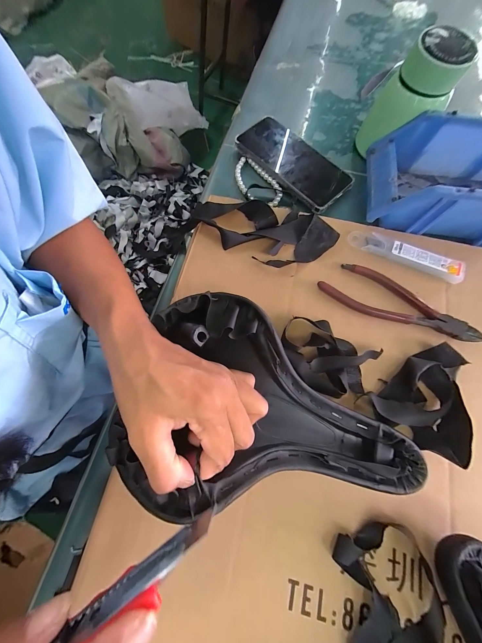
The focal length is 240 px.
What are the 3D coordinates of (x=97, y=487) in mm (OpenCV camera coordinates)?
(-150, 168, 252)

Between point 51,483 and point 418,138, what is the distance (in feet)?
2.240

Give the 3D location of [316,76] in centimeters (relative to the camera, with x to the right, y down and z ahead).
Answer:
(13.9, -46.4, 43.4)

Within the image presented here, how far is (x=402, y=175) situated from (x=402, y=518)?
0.402 metres

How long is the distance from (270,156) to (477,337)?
0.323 meters

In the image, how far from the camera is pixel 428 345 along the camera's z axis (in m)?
0.271

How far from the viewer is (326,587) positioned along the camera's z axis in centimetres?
21.7

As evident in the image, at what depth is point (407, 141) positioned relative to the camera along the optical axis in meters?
0.309

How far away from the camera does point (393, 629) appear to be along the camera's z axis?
0.212 meters

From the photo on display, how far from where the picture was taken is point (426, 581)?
0.726 feet

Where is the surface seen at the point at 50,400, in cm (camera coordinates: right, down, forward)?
(-17.6, 7.0, 21.5)

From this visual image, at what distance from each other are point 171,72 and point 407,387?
2574 millimetres

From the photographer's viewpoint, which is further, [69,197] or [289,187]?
[289,187]

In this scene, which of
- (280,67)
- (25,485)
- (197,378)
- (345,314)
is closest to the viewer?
(197,378)

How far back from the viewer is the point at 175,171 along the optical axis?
113.0cm

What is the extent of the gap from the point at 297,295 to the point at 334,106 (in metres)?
0.353

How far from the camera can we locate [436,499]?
0.238 meters

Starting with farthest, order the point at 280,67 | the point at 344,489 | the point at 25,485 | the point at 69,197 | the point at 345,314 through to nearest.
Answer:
the point at 280,67
the point at 25,485
the point at 345,314
the point at 344,489
the point at 69,197

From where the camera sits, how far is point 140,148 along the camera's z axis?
100.4 cm

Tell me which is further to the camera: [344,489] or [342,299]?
[342,299]

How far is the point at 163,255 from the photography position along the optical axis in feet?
3.378

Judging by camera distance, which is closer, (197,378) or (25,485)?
(197,378)

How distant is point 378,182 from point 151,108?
135.7cm
